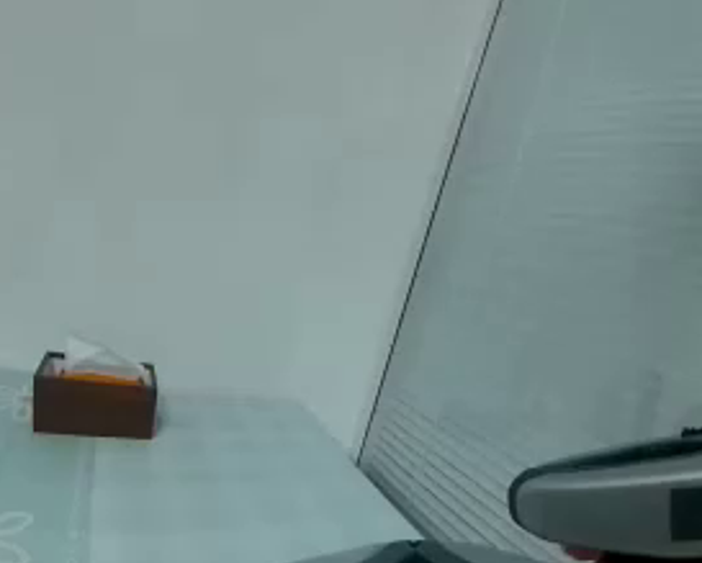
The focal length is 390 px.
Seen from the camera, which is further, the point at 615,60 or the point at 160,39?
the point at 160,39

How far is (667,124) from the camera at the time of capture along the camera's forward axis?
42.5 cm

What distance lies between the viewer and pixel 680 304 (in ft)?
1.177

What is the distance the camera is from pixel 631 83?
0.484 metres

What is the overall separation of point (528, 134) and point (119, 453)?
85.0 cm

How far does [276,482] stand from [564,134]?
74.0cm

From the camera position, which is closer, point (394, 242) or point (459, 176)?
point (459, 176)

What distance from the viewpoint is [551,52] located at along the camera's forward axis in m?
0.631

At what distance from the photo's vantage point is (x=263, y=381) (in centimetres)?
96.2

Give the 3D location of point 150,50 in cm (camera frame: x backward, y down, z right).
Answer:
(-75.2, -48.4, -41.9)

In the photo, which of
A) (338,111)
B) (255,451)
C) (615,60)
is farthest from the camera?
(338,111)

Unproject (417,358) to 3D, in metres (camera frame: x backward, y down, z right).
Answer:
(-0.696, 0.141, 0.121)

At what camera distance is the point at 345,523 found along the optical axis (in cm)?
52.0

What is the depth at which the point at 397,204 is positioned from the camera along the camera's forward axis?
0.860m

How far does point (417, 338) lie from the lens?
2.331 feet

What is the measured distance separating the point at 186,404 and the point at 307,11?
934 millimetres

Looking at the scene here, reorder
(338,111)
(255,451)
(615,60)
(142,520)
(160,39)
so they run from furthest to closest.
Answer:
(338,111) → (160,39) → (255,451) → (615,60) → (142,520)

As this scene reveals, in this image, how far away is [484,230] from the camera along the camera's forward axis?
0.648m

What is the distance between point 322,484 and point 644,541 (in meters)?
0.607

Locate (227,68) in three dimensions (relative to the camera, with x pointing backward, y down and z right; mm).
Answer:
(-831, -469, -275)

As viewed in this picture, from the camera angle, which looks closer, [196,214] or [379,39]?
[196,214]

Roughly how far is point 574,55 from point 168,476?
0.957m

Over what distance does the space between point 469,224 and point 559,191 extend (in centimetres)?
17.5
